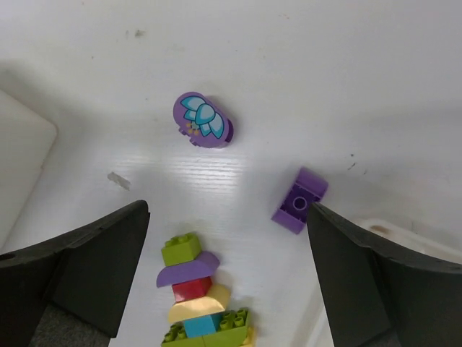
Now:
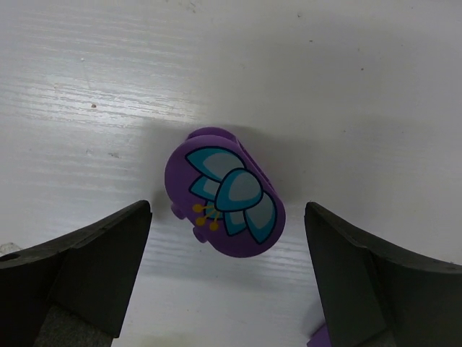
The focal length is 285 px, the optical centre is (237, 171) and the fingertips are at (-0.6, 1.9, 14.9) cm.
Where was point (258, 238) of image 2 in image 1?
[217, 136]
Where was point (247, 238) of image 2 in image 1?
[212, 136]
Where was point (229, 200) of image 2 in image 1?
[201, 119]
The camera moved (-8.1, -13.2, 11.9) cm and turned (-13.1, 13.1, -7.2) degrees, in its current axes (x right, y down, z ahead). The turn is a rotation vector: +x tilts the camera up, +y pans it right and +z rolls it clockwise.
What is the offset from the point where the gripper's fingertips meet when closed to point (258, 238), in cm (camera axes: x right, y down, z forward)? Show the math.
In image 1: (217, 136)
Lens distortion: small
Corrected for the turn = (217, 136) rotated by (13.1, -13.1, 7.2) degrees = (155, 57)
Disparity in y = 57 - 238 = -181 px
Pixels from centre = 57 - 171 = -114 px
Depth = (focal length * move down - pixels from centre * move ahead) / disparity = (285 * (-13.2) - (-114) * 11.9) / (-181) = (-3762 - (-1356.6)) / (-181) = -2405.4 / (-181) = 13.3 cm
Right of the camera = (x - centre x) * depth / focal length = (258 - 237) * 13.3 / 285 = 1.0 cm
Down from the camera = (y - centre y) * depth / focal length = (238 - 171) * 13.3 / 285 = 3.1 cm
Offset = (right, down, depth) - fingertips = (1.0, 3.1, 13.3) - (-0.6, 1.9, 14.9) = (1.6, 1.2, -1.6) cm
Would the fingertips close on that exact spot? yes
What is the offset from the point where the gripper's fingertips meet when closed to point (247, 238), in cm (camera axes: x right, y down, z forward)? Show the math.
In image 1: (212, 136)
Lens distortion: small
Corrected for the turn = (212, 136) rotated by (13.1, -13.1, 7.2) degrees = (150, 55)
Disparity in y = 55 - 238 = -183 px
Pixels from centre = 55 - 171 = -116 px
Depth = (focal length * move down - pixels from centre * move ahead) / disparity = (285 * (-13.2) - (-116) * 11.9) / (-183) = (-3762 - (-1380.4)) / (-183) = -2381.6 / (-183) = 13.0 cm
Right of the camera = (x - centre x) * depth / focal length = (247 - 237) * 13.0 / 285 = 0.5 cm
Down from the camera = (y - centre y) * depth / focal length = (238 - 171) * 13.0 / 285 = 3.1 cm
Offset = (right, down, depth) - fingertips = (0.5, 3.1, 13.0) - (-0.6, 1.9, 14.9) = (1.1, 1.2, -1.9) cm
Would the fingertips close on that exact spot? yes
